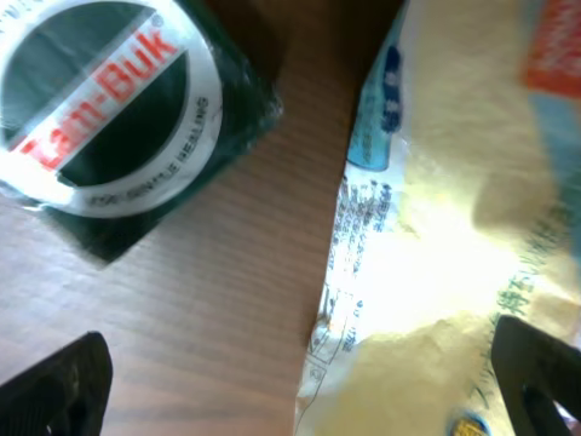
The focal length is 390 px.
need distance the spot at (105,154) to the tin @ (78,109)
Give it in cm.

Close to 1.2 cm.

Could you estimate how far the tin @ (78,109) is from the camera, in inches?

Depth: 3.6 in.

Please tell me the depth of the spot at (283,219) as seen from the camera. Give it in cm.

It's about 13.9 cm away.

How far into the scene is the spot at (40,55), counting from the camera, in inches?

I'd say 3.3 in.

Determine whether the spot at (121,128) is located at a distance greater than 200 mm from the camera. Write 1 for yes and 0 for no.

0

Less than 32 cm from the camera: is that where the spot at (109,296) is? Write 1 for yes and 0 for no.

1

